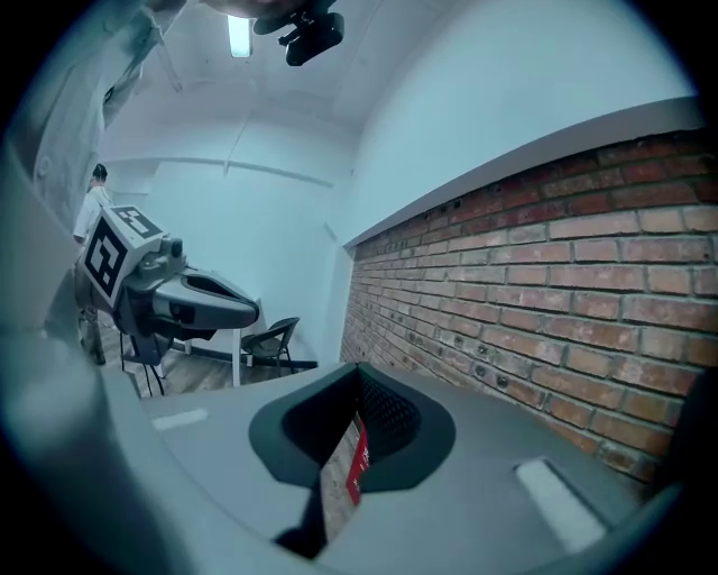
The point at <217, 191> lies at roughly 138 centimetres from the camera.
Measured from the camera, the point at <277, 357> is 126 centimetres away.
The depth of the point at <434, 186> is 53 centimetres.
